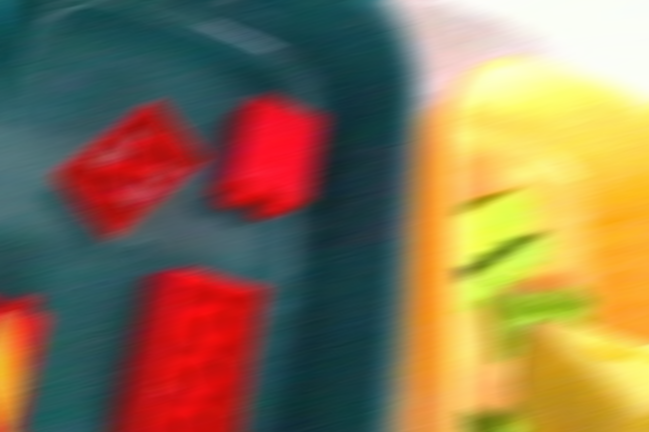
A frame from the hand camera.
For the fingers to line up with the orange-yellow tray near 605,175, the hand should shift 19.0 centimeters to the right.
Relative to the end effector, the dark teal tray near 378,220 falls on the right.
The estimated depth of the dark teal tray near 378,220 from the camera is 22.9 centimeters.
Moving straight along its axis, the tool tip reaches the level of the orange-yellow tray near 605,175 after 21.9 centimeters.
